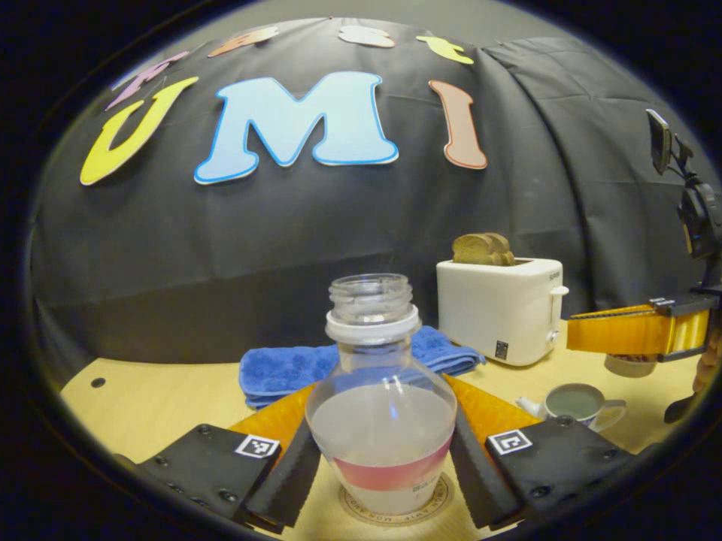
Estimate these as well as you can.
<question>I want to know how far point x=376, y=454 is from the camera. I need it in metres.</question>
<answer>0.059 m.</answer>
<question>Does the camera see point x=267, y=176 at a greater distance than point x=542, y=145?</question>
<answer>No.</answer>
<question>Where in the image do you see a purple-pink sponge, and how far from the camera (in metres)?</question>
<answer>I don't see the purple-pink sponge anywhere in the frame.</answer>
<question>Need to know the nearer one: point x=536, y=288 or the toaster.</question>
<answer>Point x=536, y=288.</answer>
